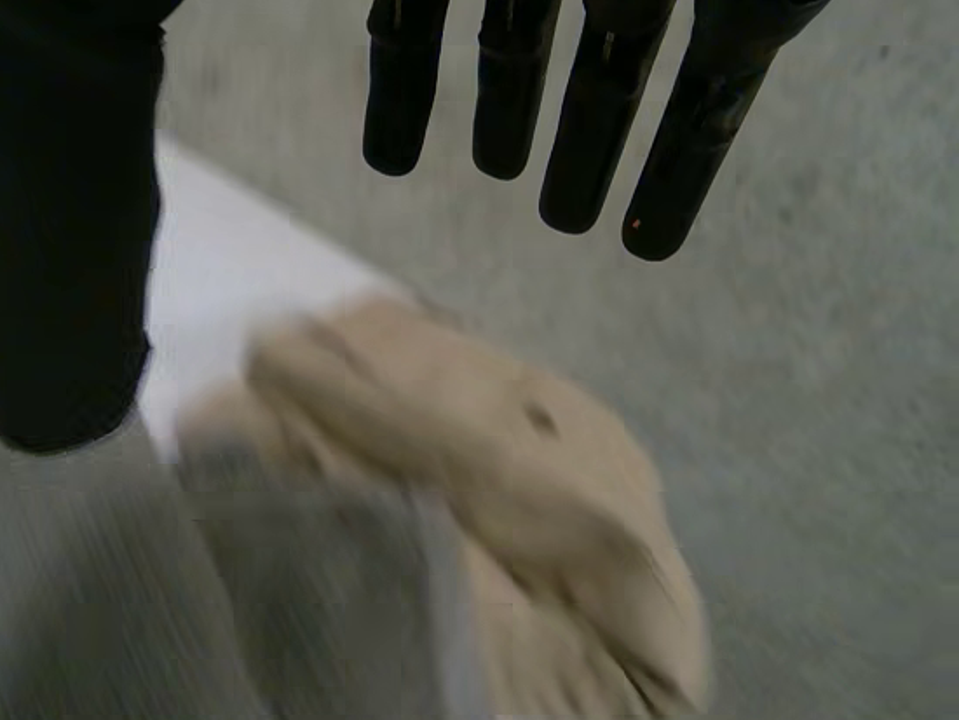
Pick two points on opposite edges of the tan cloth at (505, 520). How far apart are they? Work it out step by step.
Physical size ≈ 21.1 cm
Endpoints: (278, 331), (709, 691)
Size in the image = √((709 - 278)² + (691 - 331)²) = 562 px
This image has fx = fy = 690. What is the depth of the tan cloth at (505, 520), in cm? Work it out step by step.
Distance from the camera = focal length × physical size / size in the image = 690 × 21.1 / 562 = 25.9 cm
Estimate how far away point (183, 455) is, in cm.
27.7
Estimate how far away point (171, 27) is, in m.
0.618
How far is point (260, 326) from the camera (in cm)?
41.8
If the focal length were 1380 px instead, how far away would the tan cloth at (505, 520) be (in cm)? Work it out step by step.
Distance from the camera = focal length × physical size / size in the image = 1380 × 21.1 / 562 = 51.8 cm
